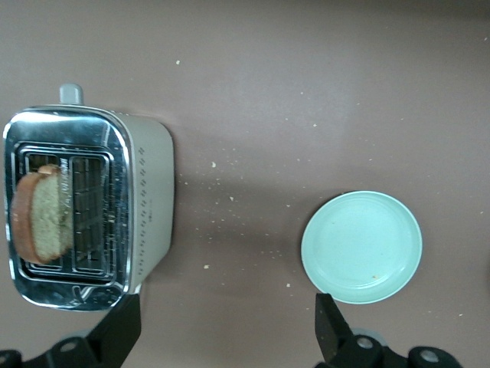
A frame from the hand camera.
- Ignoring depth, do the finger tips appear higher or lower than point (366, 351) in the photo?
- Higher
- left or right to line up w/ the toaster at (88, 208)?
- Left
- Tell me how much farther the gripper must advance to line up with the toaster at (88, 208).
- About 21.4 cm
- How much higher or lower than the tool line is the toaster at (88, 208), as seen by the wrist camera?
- Up 1.7 cm
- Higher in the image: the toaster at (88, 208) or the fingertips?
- The toaster at (88, 208)
